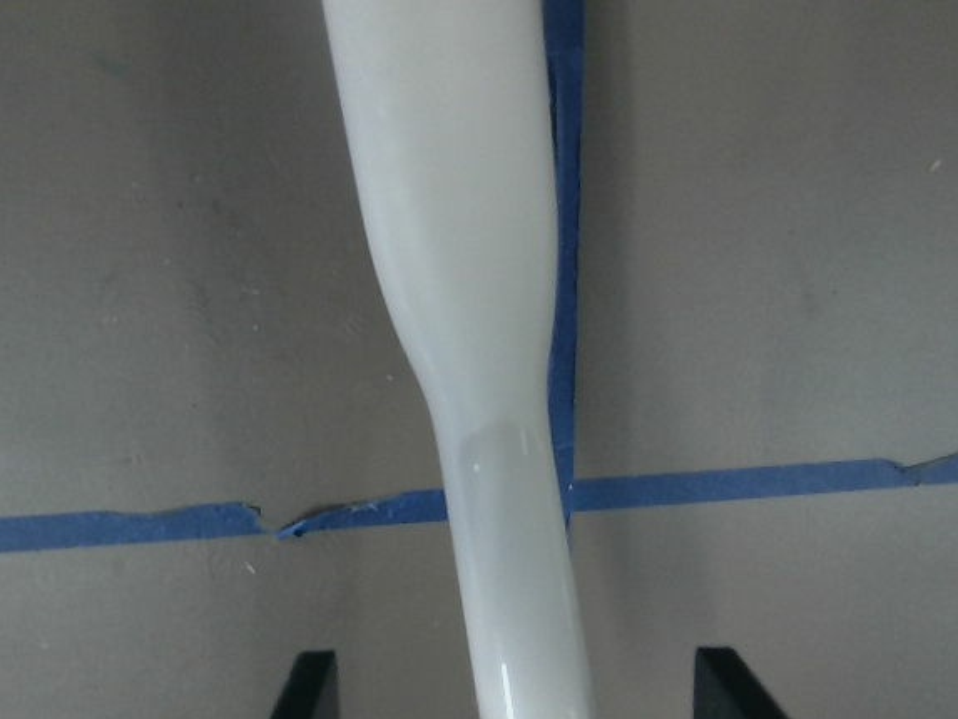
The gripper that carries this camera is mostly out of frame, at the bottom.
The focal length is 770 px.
What lateral and vertical jog brings the TCP onto the line toward the white brush @ [443, 92], in cm? No need to be exact.
Move the gripper 1 cm left and 12 cm up.
Could you estimate how far the white brush @ [443, 92] is from the camera, in cm? No need to be exact.
About 14 cm.
